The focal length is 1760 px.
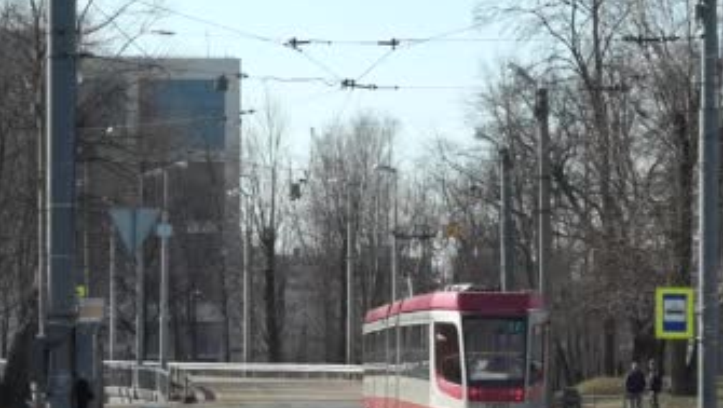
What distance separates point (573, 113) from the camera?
5941 centimetres

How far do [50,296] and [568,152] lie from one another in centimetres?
3500

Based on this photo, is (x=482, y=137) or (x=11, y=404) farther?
(x=482, y=137)

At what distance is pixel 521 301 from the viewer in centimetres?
3406

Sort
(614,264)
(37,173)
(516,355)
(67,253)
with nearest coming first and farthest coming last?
(67,253) → (516,355) → (37,173) → (614,264)

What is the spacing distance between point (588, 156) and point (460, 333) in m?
25.4

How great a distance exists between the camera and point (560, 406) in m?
45.4

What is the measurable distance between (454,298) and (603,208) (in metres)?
24.2

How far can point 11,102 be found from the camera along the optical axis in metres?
48.1

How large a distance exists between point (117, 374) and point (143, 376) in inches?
310

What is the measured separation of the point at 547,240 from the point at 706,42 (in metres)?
11.1

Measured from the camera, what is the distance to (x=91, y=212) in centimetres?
5093

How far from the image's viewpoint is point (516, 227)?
256 feet

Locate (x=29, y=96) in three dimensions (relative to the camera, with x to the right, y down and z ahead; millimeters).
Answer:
(-8879, -2885, 47701)

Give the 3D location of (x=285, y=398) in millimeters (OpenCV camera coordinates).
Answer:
(-2768, 7132, 64897)

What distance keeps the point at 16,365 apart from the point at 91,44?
9590mm

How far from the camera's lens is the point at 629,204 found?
2221 inches

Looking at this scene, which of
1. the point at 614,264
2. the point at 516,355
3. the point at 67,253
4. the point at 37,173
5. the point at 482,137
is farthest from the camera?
the point at 482,137

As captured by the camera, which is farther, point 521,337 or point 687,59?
point 687,59

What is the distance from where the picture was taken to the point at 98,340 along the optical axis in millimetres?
38608

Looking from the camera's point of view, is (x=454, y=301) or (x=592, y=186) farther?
(x=592, y=186)

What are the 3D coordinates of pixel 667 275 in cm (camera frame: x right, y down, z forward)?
(954, 222, 5455)

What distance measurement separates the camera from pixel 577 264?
64301 mm
